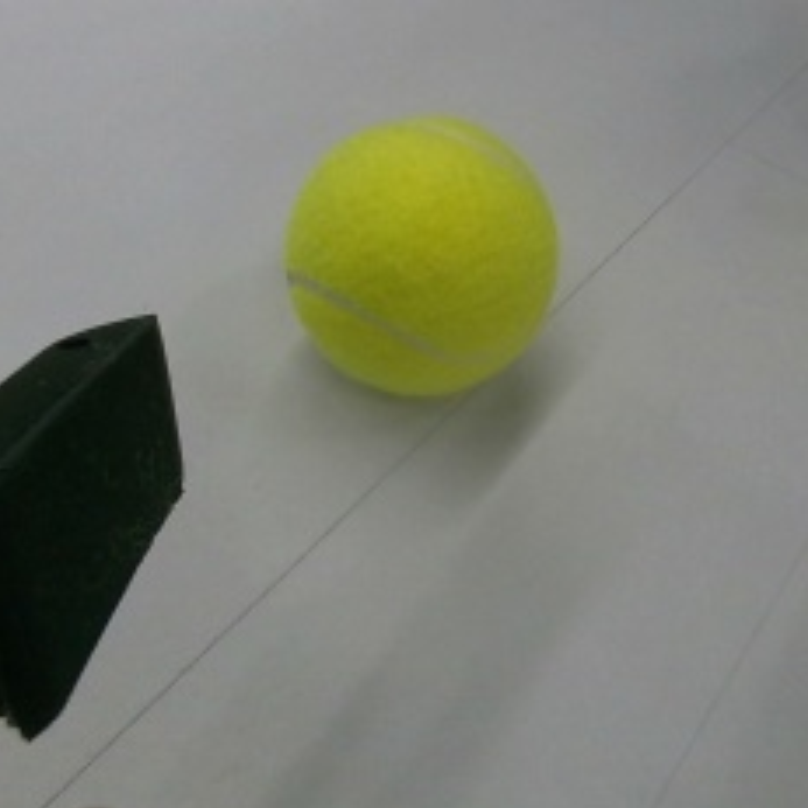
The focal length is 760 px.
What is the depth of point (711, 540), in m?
0.189
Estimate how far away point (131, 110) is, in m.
0.266
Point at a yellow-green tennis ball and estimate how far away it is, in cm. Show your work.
Location: (417, 250)
Edge pixels: (421, 120), (421, 393)
Size in the image = 393 - 120 = 273 px
Real size ≈ 6.1 cm
Depth = focal length · real size / size in the image = 760 · 6.1 / 273 = 17.0 cm
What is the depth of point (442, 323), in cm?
16.4
